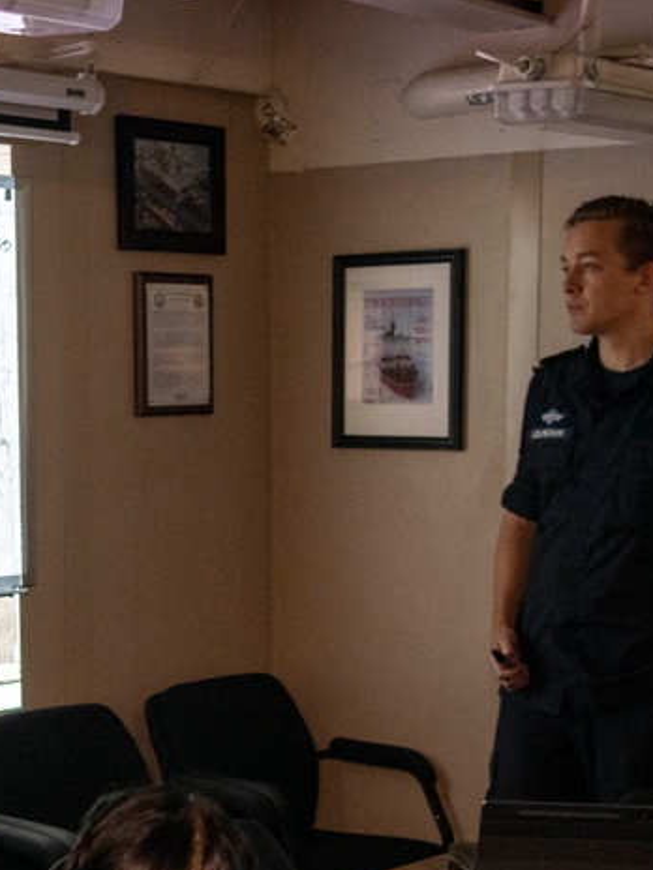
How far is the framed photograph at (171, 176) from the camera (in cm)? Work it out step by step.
Opposite edges: (172, 121), (172, 253)
True size ≈ 33.2 cm
Size in the image = 253 - 121 = 132 px
Focal length ≈ 1760 px
Distance = focal length * true size / size in the image = 1760 * 33.2 / 132 = 442.7 cm
